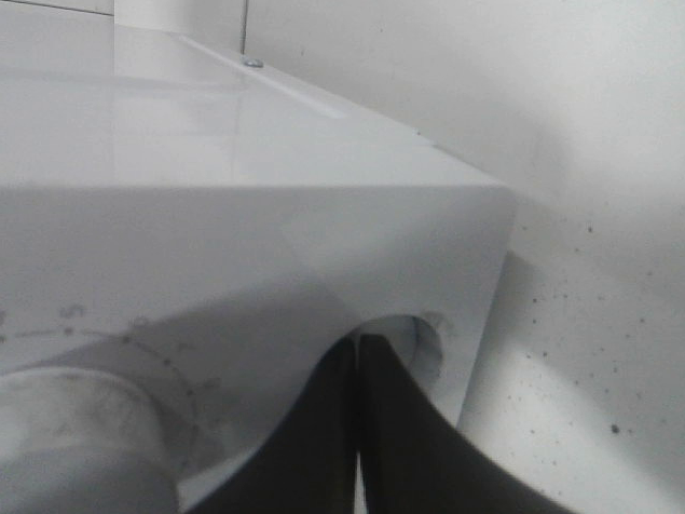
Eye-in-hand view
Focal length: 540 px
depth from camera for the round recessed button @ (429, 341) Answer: I'd estimate 121 mm.
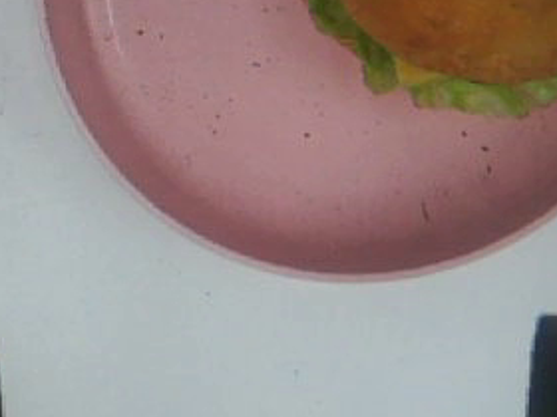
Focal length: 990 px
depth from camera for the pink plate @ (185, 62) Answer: I'd estimate 348 mm.
